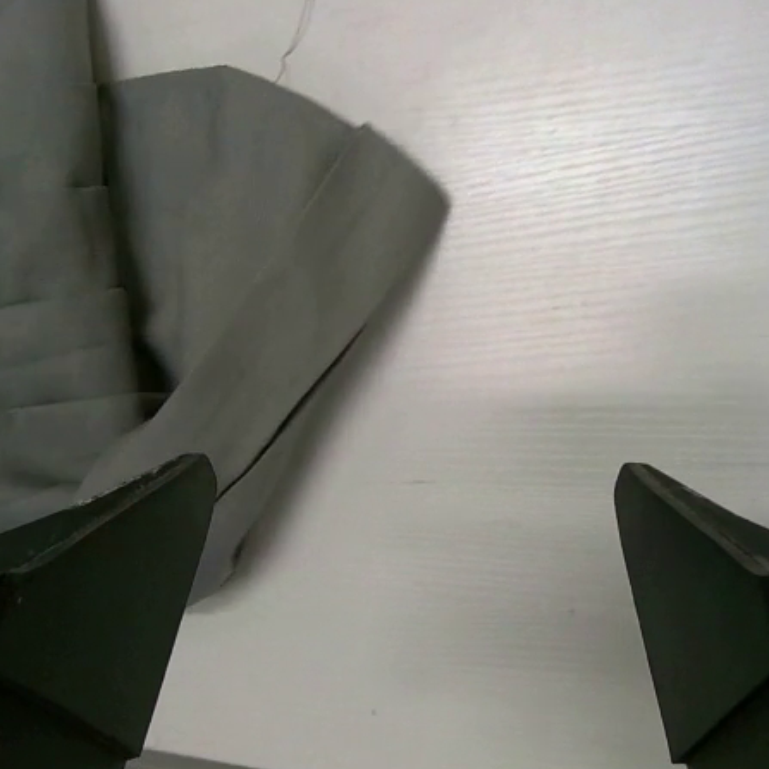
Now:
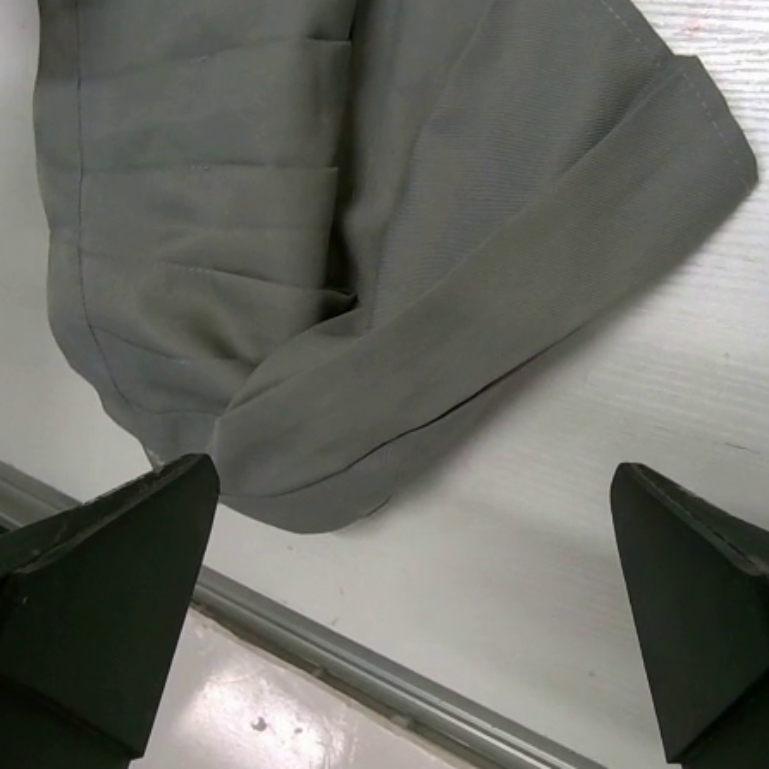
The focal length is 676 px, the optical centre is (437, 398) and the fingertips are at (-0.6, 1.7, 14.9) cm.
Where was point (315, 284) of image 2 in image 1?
[127, 390]
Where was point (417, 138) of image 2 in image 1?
[180, 246]
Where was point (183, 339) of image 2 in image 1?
out of view
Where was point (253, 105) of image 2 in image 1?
[24, 250]
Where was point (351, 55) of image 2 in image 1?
[110, 197]
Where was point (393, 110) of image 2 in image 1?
[161, 233]
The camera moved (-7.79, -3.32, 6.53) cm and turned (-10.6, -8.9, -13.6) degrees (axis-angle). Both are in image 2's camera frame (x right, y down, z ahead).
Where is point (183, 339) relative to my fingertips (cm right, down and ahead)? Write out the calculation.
In image 1: out of view, so can't triangulate
Depth ≈ 29.9 cm
Right of the camera = (x - centre x) × depth / focal length = (183 - 437) × 29.9 / 676 = -11.2 cm
Down from the camera = (y - centre y) × depth / focal length = (339 - 398) × 29.9 / 676 = -2.6 cm
From the fingertips = (right, down, depth) - fingertips = (-11.2, -2.6, 29.9) - (-0.6, 1.7, 14.9) = (-10.6, -4.3, 15.0) cm
Between the fingers? no
